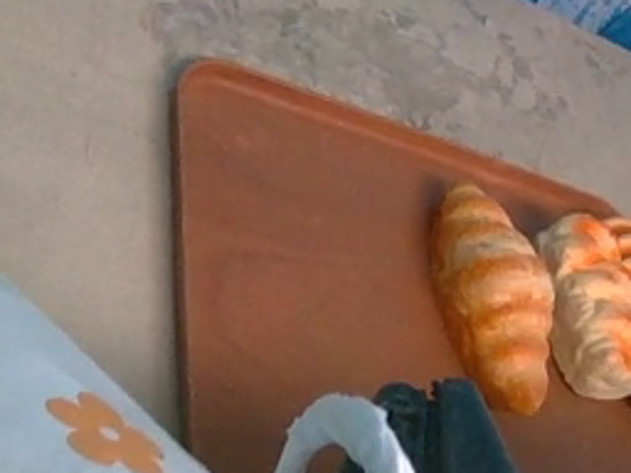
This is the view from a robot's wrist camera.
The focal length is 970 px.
### Compared with the right side of the image, does the left side show more or less of the croissant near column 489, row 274?
Less

### If this image were split down the middle into two tiles, which tile would hold the croissant, right or left?
Right

